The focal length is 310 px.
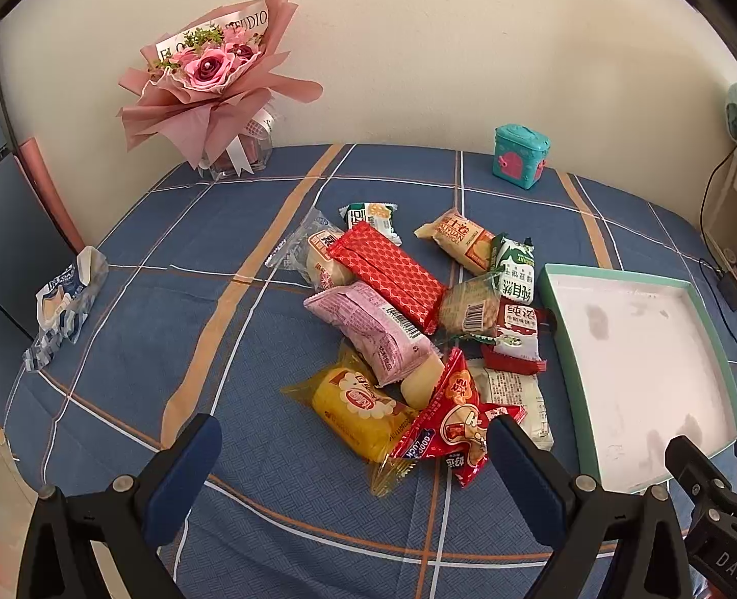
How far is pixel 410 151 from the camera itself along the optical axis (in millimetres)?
519

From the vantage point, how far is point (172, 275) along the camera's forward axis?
34.8 centimetres

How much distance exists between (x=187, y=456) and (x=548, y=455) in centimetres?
10.8

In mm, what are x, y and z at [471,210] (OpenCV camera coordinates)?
(135, -119, 388)

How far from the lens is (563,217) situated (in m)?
0.382

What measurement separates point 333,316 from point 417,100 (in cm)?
47.9

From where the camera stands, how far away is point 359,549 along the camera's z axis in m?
0.162

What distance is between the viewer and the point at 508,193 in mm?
422

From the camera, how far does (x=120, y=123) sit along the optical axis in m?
0.590

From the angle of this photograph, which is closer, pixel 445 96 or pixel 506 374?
pixel 506 374

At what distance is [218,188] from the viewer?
0.491 metres

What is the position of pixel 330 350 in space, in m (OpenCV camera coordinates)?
(-0.033, 0.044, 0.269)

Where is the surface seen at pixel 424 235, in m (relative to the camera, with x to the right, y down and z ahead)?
(0.060, -0.068, 0.329)

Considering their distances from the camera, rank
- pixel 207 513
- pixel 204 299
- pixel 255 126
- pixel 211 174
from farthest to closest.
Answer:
pixel 211 174 > pixel 255 126 > pixel 204 299 > pixel 207 513

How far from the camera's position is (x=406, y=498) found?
185 millimetres

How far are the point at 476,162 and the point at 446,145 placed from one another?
0.095 metres

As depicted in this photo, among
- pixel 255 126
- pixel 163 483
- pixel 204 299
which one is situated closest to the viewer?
pixel 163 483

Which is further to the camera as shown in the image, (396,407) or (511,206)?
(511,206)

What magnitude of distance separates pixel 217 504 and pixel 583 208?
58.8 cm

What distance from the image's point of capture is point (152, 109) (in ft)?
1.044

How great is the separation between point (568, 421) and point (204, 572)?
1.027 feet

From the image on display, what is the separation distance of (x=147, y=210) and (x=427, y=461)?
2.066 feet

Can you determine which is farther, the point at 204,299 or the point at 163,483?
the point at 204,299
